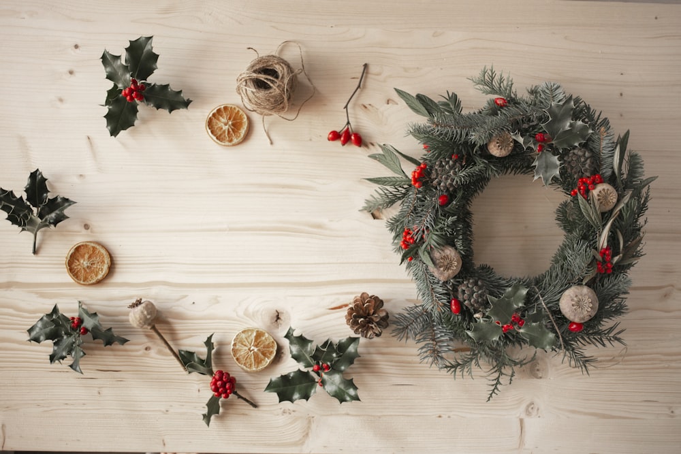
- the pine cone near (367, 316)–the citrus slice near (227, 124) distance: 27 cm
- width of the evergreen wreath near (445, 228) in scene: 33 cm
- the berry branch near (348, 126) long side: 10 cm
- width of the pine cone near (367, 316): 5 cm
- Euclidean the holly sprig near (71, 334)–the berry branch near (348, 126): 40 cm
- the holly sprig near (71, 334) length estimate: 11 cm
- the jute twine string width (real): 8 cm
